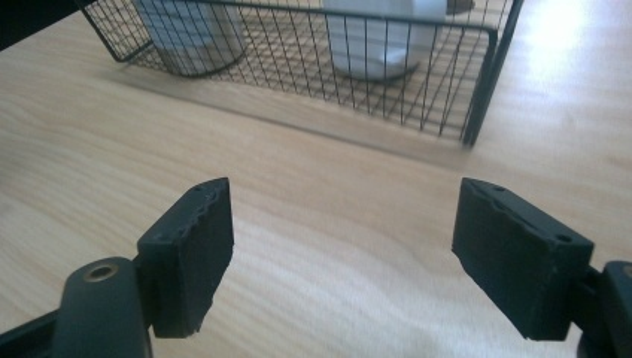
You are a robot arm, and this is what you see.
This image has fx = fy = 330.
Pixel (222,78) is how far from the camera (centimetres)?
Answer: 31.0cm
what is distance between pixel (176,187) and pixel (334,300)
Measure in centimetres.
Answer: 13.7cm
How far from the camera would you say pixel (222,27) is (centimetres)?
Answer: 29.6cm
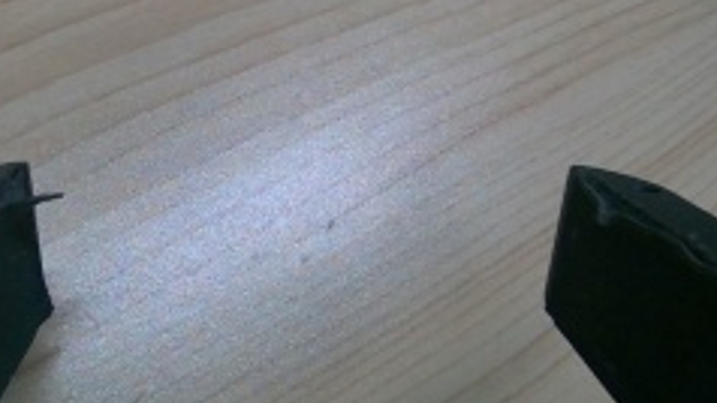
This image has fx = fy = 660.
Pixel (582,124) is how far from the camera (centimetres)?
Answer: 16.9cm
what is distance between pixel (390,347) and pixel (453,58)
Measure in centimetres.
Answer: 7.6cm
How far from the camera would you say pixel (390,347) is (centimetres)?
Answer: 12.4cm
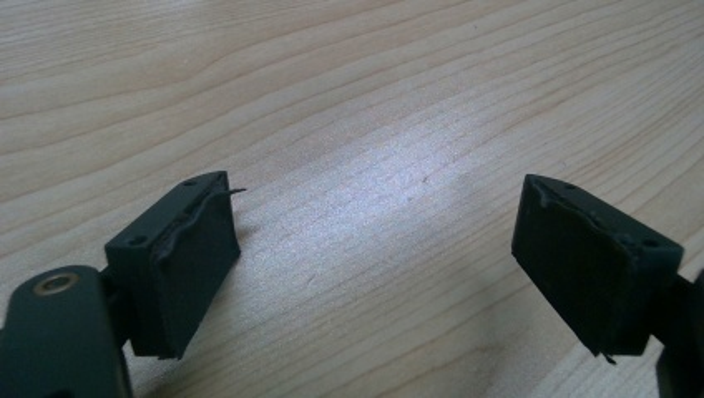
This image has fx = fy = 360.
Pixel (533,279) is how far from the camera (centimetres)?
Answer: 9.1cm
what is distance between pixel (669,314) and pixel (533,279)
Measure in centimetres.
Answer: 2.9cm
How far from the camera would you say pixel (699,244) is (centimetres)?
Answer: 13.0cm
